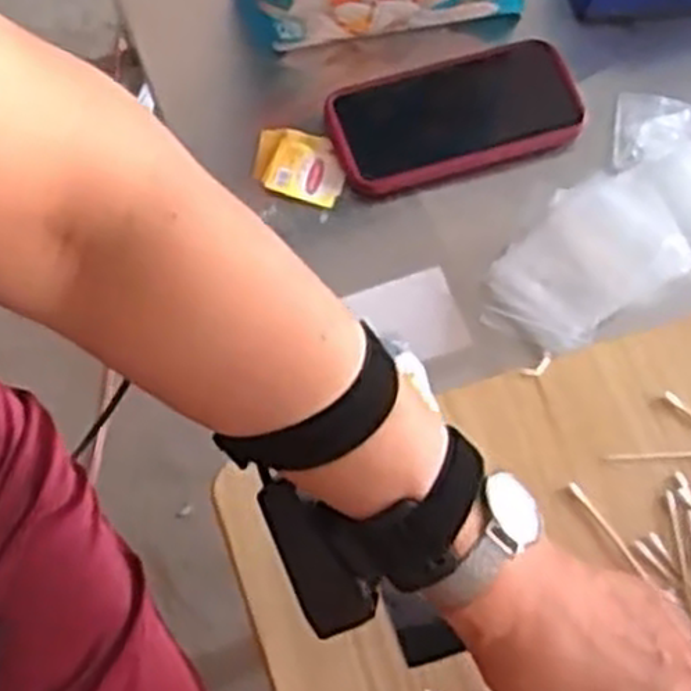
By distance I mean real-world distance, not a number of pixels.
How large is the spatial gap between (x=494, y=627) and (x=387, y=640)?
123 mm

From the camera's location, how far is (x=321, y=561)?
0.440m

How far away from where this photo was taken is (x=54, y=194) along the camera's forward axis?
1.078 ft

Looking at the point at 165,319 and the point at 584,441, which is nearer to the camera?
the point at 165,319

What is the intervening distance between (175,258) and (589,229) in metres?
0.387

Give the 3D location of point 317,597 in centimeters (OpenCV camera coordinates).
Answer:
(-1.2, 10.7, 44.5)

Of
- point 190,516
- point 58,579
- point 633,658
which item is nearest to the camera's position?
point 633,658

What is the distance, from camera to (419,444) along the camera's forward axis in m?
0.397

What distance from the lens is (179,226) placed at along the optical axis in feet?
1.158

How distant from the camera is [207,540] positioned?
107.8 centimetres

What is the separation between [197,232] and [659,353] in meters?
0.335

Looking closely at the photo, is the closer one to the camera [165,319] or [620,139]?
[165,319]

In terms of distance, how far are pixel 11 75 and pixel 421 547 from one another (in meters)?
0.224

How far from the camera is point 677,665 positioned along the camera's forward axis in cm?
43.3

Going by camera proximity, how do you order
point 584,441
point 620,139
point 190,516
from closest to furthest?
point 584,441 → point 620,139 → point 190,516

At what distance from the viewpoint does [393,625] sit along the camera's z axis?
530 mm

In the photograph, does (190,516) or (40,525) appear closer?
(40,525)

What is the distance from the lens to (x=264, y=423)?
0.390 m

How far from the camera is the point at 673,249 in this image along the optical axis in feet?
2.195

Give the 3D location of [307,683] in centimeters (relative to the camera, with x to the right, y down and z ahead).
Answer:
(-1.9, 16.8, 51.9)

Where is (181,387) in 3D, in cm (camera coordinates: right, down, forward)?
(-6.1, 1.6, 38.8)

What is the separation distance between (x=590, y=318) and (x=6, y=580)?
1.224 feet

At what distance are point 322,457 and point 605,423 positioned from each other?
0.790 feet
